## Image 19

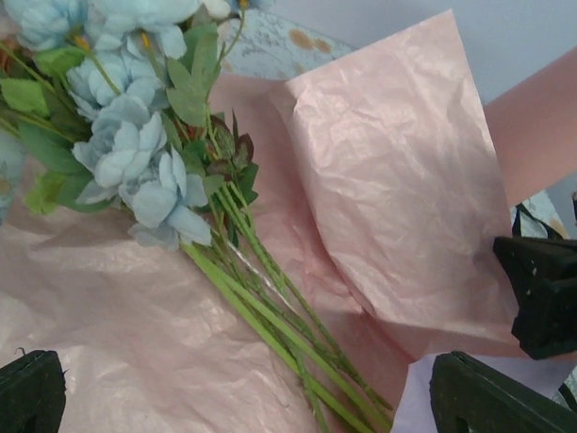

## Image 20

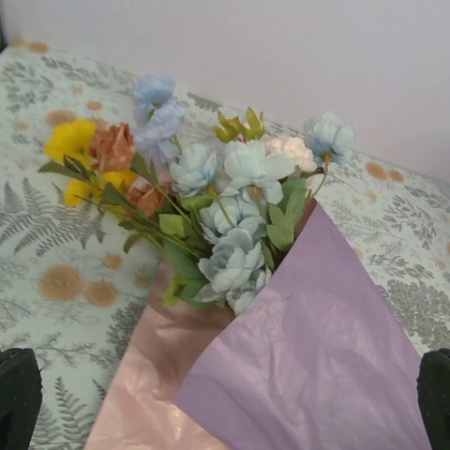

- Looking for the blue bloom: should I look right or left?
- Right.
